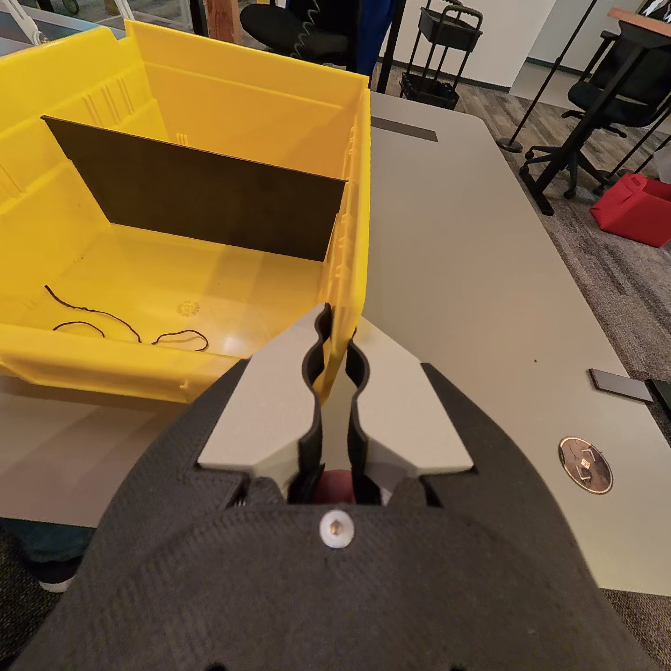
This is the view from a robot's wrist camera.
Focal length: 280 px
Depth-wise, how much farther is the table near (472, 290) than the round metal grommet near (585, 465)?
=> 8.4 centimeters
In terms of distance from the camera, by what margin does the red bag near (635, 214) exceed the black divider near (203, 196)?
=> 156.6 centimeters
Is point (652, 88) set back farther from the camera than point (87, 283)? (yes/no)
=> yes
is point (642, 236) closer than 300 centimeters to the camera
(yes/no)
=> yes
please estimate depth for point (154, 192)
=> 20.5 centimeters
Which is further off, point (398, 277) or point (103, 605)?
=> point (398, 277)
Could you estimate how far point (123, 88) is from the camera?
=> 22.8 centimeters
